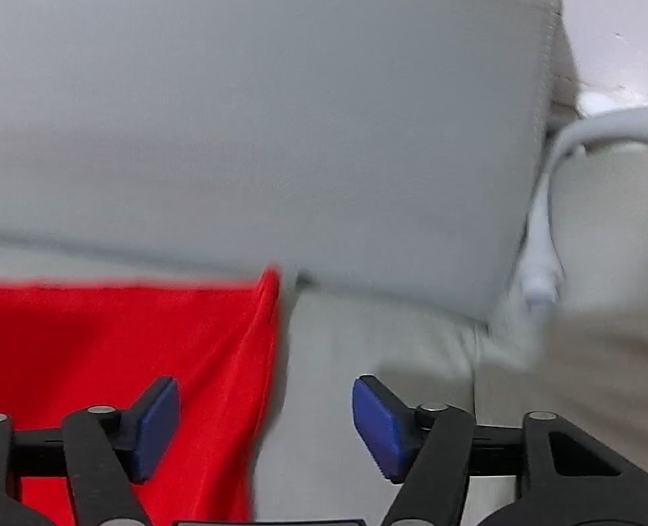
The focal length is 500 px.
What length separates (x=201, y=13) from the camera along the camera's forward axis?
0.323 meters

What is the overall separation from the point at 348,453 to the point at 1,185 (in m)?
0.387

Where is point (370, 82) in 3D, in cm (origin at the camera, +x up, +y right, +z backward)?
(12.6, 3.4, -33.1)

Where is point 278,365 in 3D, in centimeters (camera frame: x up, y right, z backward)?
(-6.4, -2.8, -30.8)

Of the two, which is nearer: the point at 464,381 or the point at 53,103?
the point at 464,381

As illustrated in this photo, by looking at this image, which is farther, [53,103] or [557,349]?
[53,103]

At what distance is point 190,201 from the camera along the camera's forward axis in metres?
0.376

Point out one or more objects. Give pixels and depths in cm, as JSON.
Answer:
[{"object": "grey sofa", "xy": [196, 100], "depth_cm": 34.7}, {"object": "red garment", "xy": [50, 346], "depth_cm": 29.8}]

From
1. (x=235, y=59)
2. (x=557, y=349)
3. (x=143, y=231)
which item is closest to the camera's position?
(x=557, y=349)

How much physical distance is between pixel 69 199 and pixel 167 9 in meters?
0.185

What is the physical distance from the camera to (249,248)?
1.254 ft

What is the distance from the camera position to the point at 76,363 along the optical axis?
0.955ft

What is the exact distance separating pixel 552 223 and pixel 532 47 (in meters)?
0.127

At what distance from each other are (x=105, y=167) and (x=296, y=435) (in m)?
0.262

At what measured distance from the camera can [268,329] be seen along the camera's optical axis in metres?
0.316

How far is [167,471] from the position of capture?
0.248m

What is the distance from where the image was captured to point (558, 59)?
438 mm

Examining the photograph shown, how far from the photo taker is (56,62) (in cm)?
34.6
